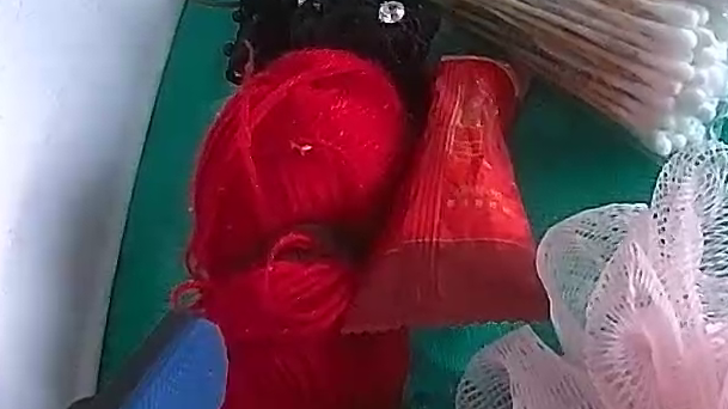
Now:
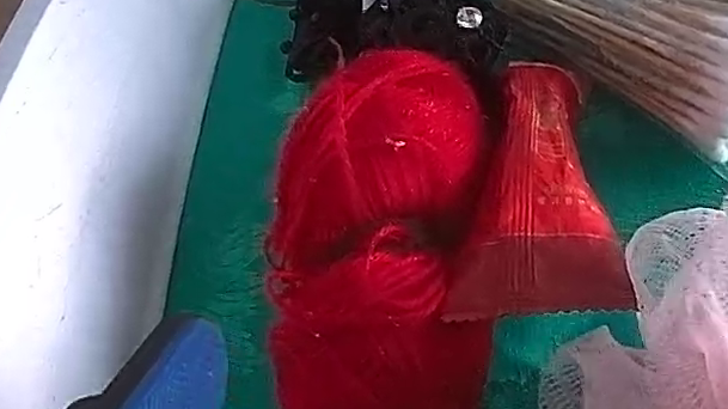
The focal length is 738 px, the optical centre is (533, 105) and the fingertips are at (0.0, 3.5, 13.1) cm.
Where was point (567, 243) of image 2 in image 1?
[473, 248]
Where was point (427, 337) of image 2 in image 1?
[328, 351]
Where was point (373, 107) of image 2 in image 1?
[284, 110]
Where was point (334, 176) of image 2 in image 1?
[241, 184]
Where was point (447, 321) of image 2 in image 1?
[347, 333]
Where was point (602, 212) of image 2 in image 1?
[519, 214]
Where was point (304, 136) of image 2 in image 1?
[216, 144]
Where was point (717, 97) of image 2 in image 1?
[653, 85]
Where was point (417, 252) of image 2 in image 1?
[322, 261]
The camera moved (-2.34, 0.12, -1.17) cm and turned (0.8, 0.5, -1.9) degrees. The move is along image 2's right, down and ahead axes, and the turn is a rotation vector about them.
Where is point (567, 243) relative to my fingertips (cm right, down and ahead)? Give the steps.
Same point in image 1: (473, 248)
Lens distortion: small
With the camera's turn undone = (473, 248) rotated by (-0.8, -0.5, 1.9) degrees = (461, 257)
Parallax in x = 461 - 567 = -106 px
Pixels from centre = 461 - 533 = -72 px
Depth = (focal length * move right - pixels from centre * move ahead) / parallax = (738 * (-2.34) - (-72) * (-1.17)) / (-106) = (-1726.92 - 84.24) / (-106) = -1811.16 / (-106) = 17.1 cm
Right of the camera = (x - centre x) * depth / focal length = (567 - 533) * 17.1 / 738 = 0.8 cm
Down from the camera = (y - centre y) * depth / focal length = (243 - 105) * 17.1 / 738 = 3.2 cm
From the fingertips = (right, down, depth) - fingertips = (0.8, 3.2, 17.1) - (0.0, 3.5, 13.1) = (0.8, -0.3, 4.0) cm
Between the fingers? no
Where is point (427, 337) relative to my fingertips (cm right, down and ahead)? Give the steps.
Same point in image 1: (328, 351)
Lens distortion: too large to triangulate
Depth ~ 15.9 cm
Right of the camera ~ -2.4 cm
Down from the camera ~ 5.2 cm
From the fingertips = (right, down, depth) - fingertips = (-2.4, 5.2, 15.9) - (0.0, 3.5, 13.1) = (-2.4, 1.7, 2.8) cm
Between the fingers? no
